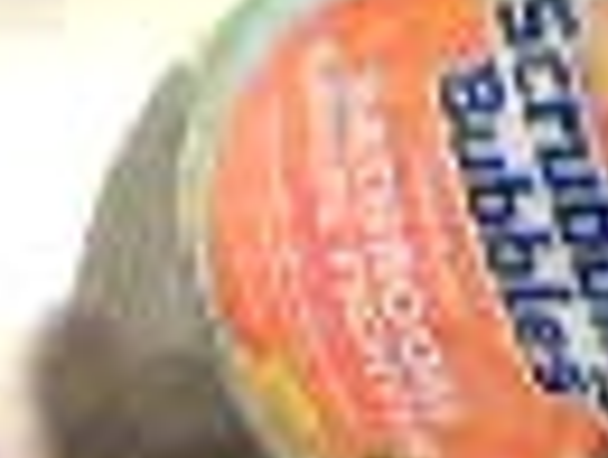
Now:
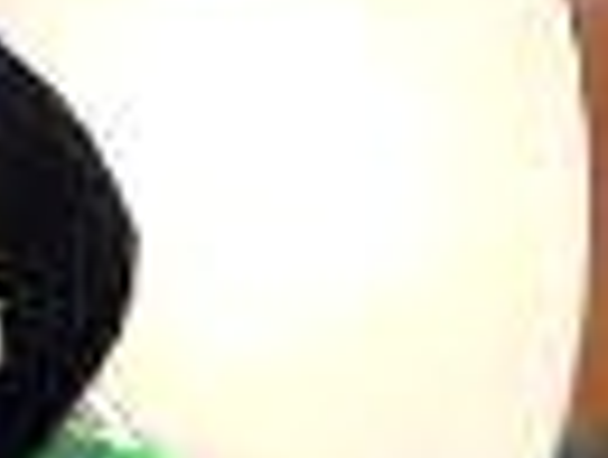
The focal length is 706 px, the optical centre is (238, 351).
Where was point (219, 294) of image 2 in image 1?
hidden
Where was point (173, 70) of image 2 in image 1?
hidden
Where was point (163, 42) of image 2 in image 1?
hidden
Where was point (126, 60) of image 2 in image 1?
hidden
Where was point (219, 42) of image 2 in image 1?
hidden
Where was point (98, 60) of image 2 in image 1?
hidden
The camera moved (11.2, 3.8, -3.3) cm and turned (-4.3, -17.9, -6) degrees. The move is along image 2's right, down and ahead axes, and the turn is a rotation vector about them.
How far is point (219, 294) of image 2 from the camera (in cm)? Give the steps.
Same point in image 1: hidden, so can't triangulate
Depth by eye ≈ 21.0 cm
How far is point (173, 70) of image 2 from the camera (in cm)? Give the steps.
Same point in image 1: hidden, so can't triangulate
Depth by eye ≈ 20.4 cm
